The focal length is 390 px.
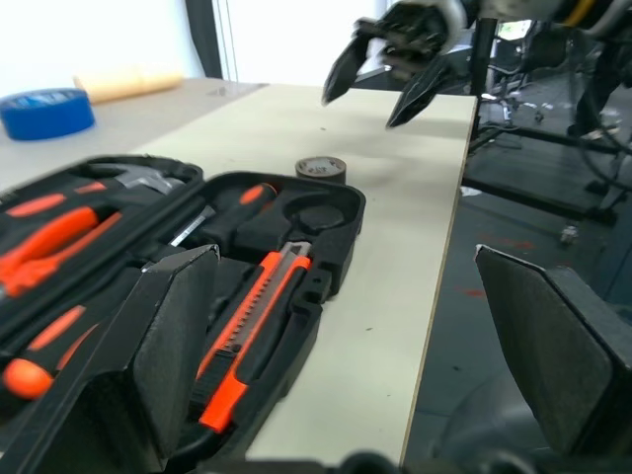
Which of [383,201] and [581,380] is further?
[383,201]

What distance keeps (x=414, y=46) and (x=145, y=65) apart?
577 millimetres

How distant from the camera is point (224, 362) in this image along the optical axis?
0.179m

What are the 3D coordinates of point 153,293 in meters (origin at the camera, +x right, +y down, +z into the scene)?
(-0.030, 0.010, 0.071)

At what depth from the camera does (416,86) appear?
328 millimetres

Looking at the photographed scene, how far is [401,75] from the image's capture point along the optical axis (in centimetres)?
35.8

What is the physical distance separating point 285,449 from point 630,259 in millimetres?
1073

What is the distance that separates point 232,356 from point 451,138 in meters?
0.392

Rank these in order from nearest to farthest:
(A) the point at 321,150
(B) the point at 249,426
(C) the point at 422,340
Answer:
(B) the point at 249,426
(C) the point at 422,340
(A) the point at 321,150

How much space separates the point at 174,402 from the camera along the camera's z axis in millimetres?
72

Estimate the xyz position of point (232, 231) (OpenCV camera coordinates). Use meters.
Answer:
(-0.058, -0.006, 0.274)

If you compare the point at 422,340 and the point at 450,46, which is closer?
the point at 422,340

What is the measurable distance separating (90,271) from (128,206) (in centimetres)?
7.8

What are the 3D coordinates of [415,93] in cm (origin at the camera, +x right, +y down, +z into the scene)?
(8.3, -12.3, 32.6)

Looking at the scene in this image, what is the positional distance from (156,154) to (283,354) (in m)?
0.358

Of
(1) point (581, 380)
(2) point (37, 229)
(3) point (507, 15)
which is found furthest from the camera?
(3) point (507, 15)

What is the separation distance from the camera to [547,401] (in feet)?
0.244

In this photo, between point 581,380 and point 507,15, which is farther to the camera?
point 507,15

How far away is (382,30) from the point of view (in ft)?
1.111

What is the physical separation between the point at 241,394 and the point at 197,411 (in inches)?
0.76

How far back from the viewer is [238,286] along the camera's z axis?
0.754 ft

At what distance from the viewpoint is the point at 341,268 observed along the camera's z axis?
23.7cm

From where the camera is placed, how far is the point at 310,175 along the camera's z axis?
14.64 inches
